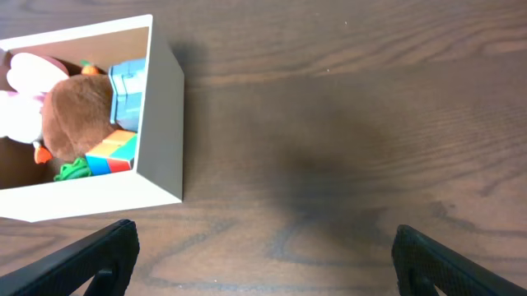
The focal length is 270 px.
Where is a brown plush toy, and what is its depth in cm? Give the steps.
Pixel: (77, 127)
Opposite edges: (71, 76), (84, 154)
Span in the image = √((84 - 71)² + (154 - 76)²) = 79 px
True span ≈ 8.4 cm
Distance from the camera = focal length · true span / span in the image = 270 · 8.4 / 79 = 28.7 cm
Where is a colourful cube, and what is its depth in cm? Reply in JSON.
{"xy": [110, 156], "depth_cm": 25.2}
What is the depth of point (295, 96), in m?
0.348
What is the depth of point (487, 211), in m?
0.266
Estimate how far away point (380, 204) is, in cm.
28.0
